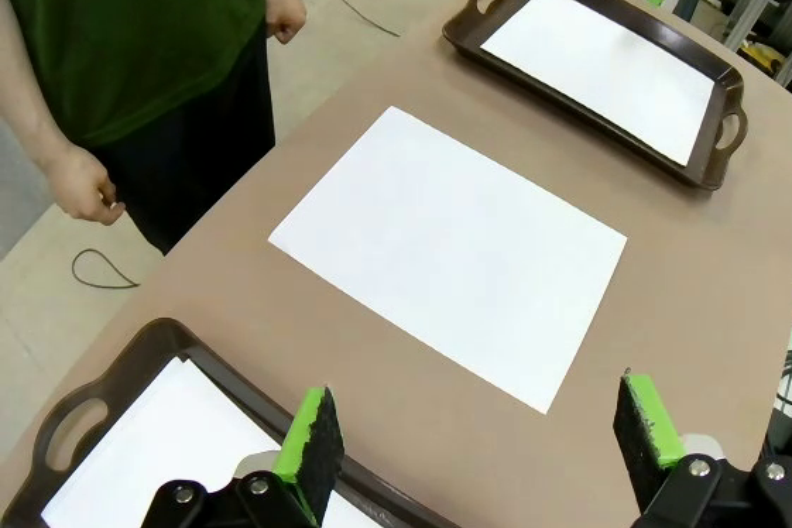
How long would the sheet at x=490, y=270 be if I held it up to a ruler in mm? Roughly is fine.
Around 293 mm, longest side.
